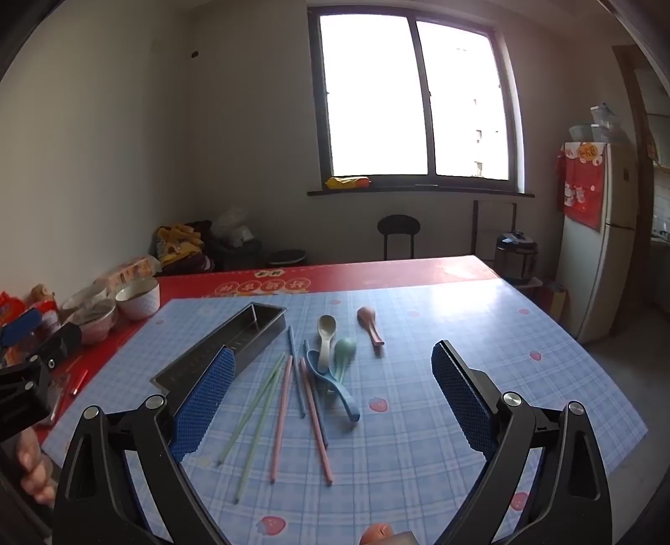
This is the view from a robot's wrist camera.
nearer the camera, the spot at pixel column 434, row 166 or the spot at pixel column 297, row 371:
The spot at pixel column 297, row 371.
distance from camera to the spot at pixel column 435, row 470:
0.2 meters.
depth offset the spot at pixel column 521, row 191 relative to the spot at pixel column 242, row 369:
1.0 meters.
